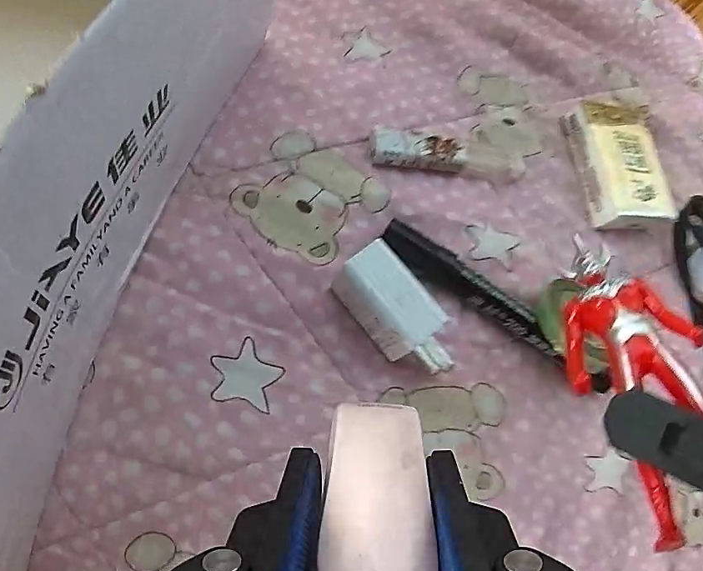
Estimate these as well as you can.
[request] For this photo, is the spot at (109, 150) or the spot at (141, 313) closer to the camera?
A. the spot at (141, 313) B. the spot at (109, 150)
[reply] B
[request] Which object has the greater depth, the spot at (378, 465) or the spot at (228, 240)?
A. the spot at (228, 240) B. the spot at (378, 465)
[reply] A
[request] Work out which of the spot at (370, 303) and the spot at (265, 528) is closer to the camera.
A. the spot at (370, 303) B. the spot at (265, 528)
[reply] B
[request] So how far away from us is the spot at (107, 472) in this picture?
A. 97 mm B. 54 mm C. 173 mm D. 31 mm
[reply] C
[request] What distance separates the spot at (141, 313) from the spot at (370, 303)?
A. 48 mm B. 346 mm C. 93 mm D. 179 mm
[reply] C
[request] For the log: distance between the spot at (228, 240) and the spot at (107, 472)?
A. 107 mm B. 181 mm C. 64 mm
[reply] A
